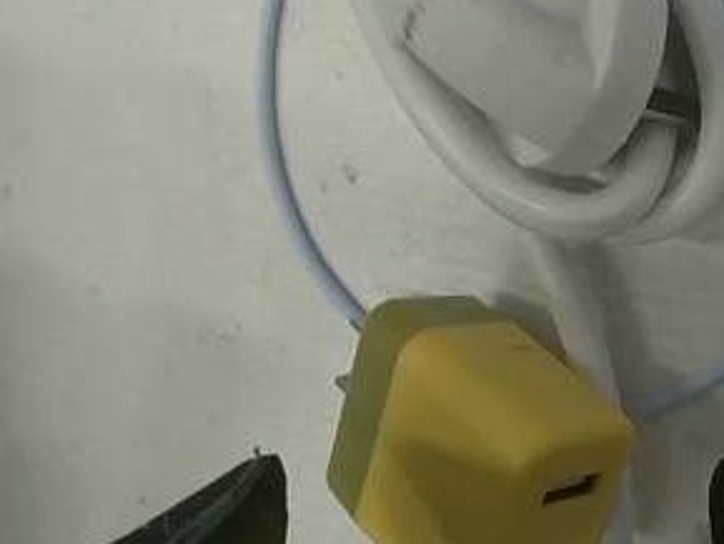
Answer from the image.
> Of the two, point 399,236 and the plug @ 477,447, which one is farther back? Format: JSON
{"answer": "point 399,236"}
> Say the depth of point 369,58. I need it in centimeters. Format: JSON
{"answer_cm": 19.1}
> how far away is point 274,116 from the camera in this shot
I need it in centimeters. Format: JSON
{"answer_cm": 20.5}
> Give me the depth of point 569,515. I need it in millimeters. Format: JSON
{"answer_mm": 148}
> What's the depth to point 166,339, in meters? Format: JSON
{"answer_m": 0.236}
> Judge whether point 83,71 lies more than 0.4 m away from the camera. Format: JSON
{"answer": false}
